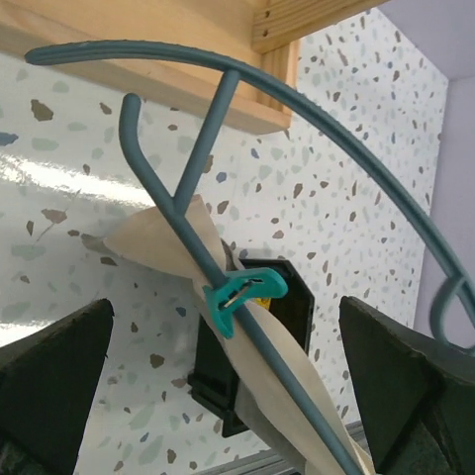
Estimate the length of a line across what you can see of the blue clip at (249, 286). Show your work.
Real size ≈ 3.0 cm
Opposite edges: (212, 316), (271, 269)
Size in pixels = √((271 - 212)² + (316 - 269)²) = 75 px
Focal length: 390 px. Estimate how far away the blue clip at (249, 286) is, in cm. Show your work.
Distance = focal length · real size / size in pixels = 390 · 3.0 / 75 = 15.6 cm
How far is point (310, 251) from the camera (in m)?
0.570
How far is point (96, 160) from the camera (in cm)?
35.8
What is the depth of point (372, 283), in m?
0.691
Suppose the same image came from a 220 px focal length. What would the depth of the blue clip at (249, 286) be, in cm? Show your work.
Distance = focal length · real size / size in pixels = 220 · 3.0 / 75 = 8.8 cm
